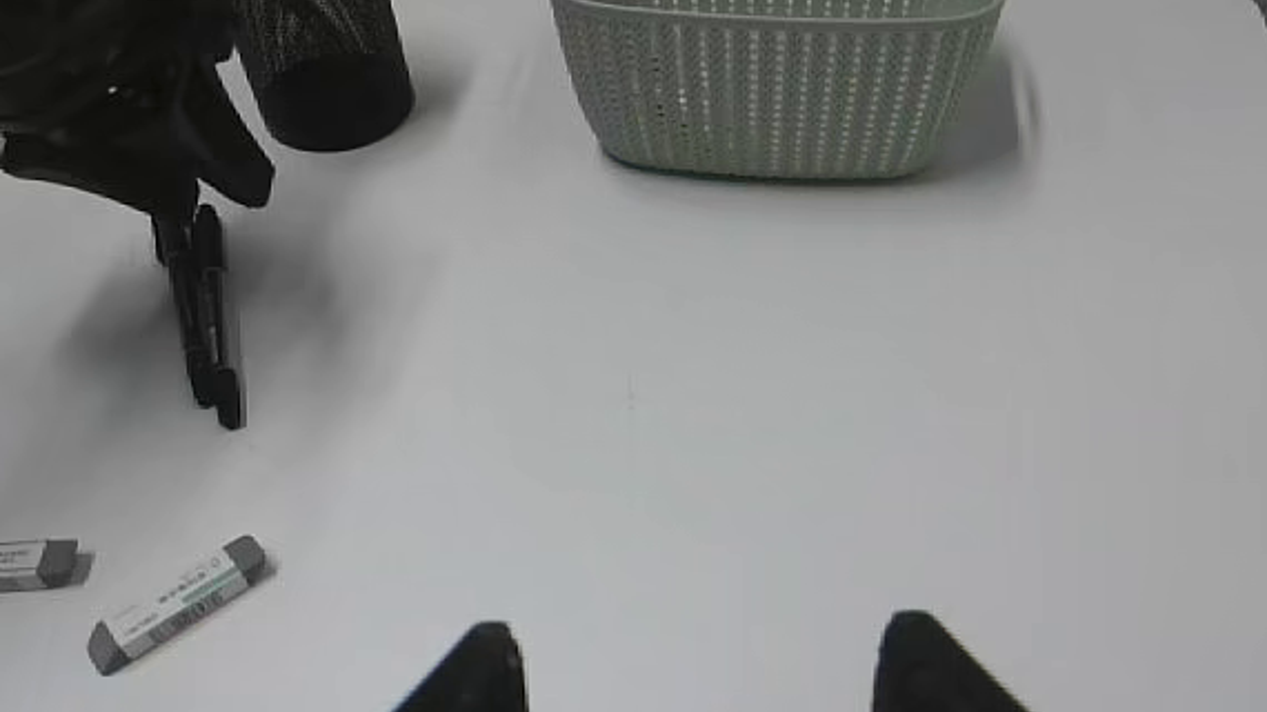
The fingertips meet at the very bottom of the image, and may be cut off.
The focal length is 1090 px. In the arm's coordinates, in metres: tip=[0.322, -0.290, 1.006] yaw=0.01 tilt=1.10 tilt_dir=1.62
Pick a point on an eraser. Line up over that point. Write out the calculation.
Eraser: pixel (178, 604)
Going straight down, the gripper lands: below the image
Gap right in the image ~ -0.187 m
Gap up in the image ~ 0.145 m
Image right, in the arm's axes = (cos(yaw), sin(yaw)) = (cos(0.01), sin(0.01)) = (1.000, 0.010)
Image up, in the arm's axes = (-sin(yaw), cos(yaw)) = (-0.010, 1.000)
Move = gap right * image right + gap up * image up = -0.187 * (1.000, 0.010) + 0.145 * (-0.010, 1.000) = (-0.188, 0.143) m
Goal = tip + move = (0.322, -0.290) + (-0.188, 0.143) = (0.134, -0.147) m
Length of the move = sqrt((-0.188)**2 + 0.143**2) = 0.236 m
Lined up before moving (within 0.02 m)? 0.236 >= 0.02, so no
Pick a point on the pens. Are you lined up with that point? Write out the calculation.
Pens: pixel (212, 317)
Going straight down, the gripper lands: below the image
Gap right in the image ~ -0.213 m
Gap up in the image ~ 0.284 m
Image right, in the arm's axes = (cos(yaw), sin(yaw)) = (cos(0.01), sin(0.01)) = (1.000, 0.010)
Image up, in the arm's axes = (-sin(yaw), cos(yaw)) = (-0.010, 1.000)
Move = gap right * image right + gap up * image up = -0.213 * (1.000, 0.010) + 0.284 * (-0.010, 1.000) = (-0.216, 0.282) m
Goal = tip + move = (0.322, -0.290) + (-0.216, 0.282) = (0.106, -0.008) m
Length of the move = sqrt((-0.216)**2 + 0.282**2) = 0.355 m
Lined up (within 0.02 m)? 0.355 >= 0.02, so no
